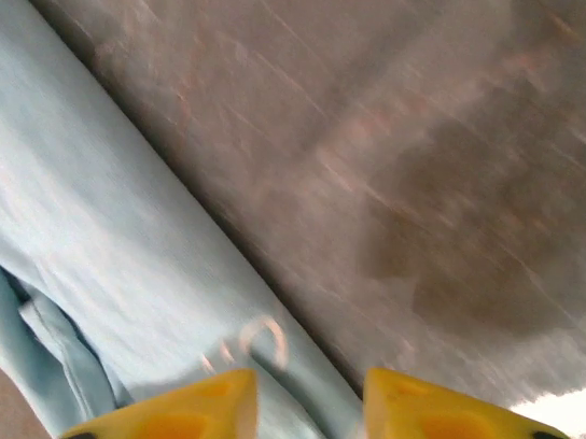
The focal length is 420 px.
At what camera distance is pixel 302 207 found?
0.336ft

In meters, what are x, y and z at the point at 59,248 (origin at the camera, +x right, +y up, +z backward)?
(-0.076, -0.009, -0.139)

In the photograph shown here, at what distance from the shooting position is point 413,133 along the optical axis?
0.081 metres

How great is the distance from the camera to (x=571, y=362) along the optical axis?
3.23 inches

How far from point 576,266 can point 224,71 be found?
84mm

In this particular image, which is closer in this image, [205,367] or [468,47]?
[468,47]

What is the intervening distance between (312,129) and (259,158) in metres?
0.017

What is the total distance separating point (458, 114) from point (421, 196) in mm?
18

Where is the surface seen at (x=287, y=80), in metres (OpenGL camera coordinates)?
(-0.001, 0.030, -0.091)

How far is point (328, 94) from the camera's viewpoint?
0.087 metres

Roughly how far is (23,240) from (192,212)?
8.1 centimetres

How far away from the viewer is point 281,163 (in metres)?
0.100

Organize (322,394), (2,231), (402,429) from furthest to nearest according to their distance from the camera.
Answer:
(2,231), (322,394), (402,429)

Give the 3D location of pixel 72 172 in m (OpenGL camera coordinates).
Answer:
(-0.061, 0.013, -0.118)

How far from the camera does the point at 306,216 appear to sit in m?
0.103

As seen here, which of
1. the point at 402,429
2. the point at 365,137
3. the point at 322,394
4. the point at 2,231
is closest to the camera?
the point at 402,429

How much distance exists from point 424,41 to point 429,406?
0.209 feet

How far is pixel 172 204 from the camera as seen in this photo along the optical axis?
113 millimetres

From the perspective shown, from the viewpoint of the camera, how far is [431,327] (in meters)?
0.096

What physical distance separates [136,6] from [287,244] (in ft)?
0.227

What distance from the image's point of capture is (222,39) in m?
0.095

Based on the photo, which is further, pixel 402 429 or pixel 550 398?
pixel 550 398

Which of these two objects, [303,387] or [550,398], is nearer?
[550,398]
